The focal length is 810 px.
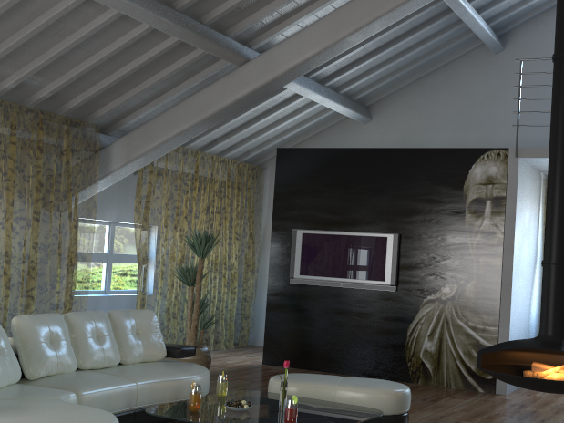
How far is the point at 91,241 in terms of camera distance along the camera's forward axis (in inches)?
541

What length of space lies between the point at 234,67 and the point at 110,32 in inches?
68.3

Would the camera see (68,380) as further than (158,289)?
No

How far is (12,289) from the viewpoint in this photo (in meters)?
12.3

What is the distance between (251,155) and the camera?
37.4 ft

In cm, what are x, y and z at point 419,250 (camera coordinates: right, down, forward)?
(152, 43, 884)

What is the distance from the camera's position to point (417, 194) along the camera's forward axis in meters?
8.90

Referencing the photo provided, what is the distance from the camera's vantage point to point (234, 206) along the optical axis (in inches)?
858

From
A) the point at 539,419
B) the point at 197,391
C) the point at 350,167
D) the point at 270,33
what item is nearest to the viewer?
the point at 197,391

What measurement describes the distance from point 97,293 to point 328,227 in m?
3.10

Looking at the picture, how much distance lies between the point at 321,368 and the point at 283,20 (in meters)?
3.92

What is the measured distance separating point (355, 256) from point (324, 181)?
0.98 metres

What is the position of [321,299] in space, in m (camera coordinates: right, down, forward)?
(0.46, 1.02, 9.38)

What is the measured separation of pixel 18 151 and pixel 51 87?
16.2 ft

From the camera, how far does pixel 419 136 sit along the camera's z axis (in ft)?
35.2

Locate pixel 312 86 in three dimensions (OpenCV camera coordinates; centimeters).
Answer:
(36, -147, 954)

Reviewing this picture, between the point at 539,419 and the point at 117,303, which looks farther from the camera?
the point at 117,303

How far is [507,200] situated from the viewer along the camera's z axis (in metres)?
8.40

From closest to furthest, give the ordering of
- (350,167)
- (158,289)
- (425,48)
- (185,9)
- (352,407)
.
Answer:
1. (352,407)
2. (185,9)
3. (350,167)
4. (425,48)
5. (158,289)

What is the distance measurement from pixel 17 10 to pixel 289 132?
193 inches

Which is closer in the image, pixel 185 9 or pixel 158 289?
pixel 185 9

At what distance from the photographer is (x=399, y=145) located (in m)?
10.8

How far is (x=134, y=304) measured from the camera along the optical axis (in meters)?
10.7
